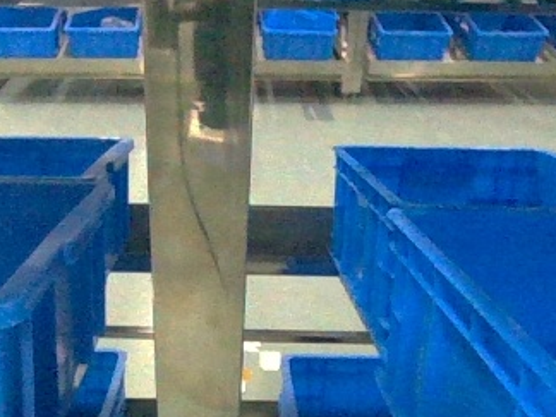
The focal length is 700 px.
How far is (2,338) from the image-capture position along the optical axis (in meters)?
0.385

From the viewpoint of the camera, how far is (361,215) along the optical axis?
81.1cm

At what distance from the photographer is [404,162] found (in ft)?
3.588

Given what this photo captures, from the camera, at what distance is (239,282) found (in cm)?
28.0

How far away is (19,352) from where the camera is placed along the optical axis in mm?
407

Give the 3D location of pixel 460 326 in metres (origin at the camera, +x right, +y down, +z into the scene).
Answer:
(0.115, 0.076, 0.444)

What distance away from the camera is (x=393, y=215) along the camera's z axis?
0.618 meters

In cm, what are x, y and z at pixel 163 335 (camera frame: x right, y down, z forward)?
(-4.8, 5.4, 28.8)

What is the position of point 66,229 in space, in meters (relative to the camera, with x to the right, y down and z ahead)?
(-0.166, 0.016, 0.532)

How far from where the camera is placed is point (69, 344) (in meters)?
0.550

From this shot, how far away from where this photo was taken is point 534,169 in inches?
43.30

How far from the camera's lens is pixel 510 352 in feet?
1.246

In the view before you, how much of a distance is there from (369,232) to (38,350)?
409mm
